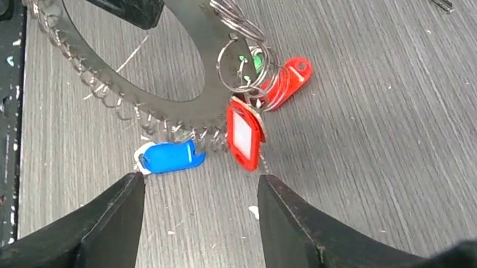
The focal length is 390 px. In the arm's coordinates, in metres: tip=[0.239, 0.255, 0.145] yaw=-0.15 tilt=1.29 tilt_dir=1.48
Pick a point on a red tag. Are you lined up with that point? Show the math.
Red tag: at (245, 136)
Spot straight below the gripper: (240, 238)
Offset right in the image ≈ 0.017 m
Offset up in the image ≈ 0.024 m
Image right, in the arm's axes = (cos(yaw), sin(yaw)) = (cos(-0.15), sin(-0.15)) = (0.989, -0.149)
Image up, in the arm's axes = (-sin(yaw), cos(yaw)) = (0.149, 0.989)
Move = offset right * image right + offset up * image up = 0.017 * (0.989, -0.149) + 0.024 * (0.149, 0.989) = (0.020, 0.021) m
Target = tip + move = (0.239, 0.255) + (0.020, 0.021) = (0.259, 0.276) m
Length of the move = sqrt(0.020^2 + 0.021^2) = 0.029 m
Lined up (within 0.02 m)? 0.029 >= 0.02, so no
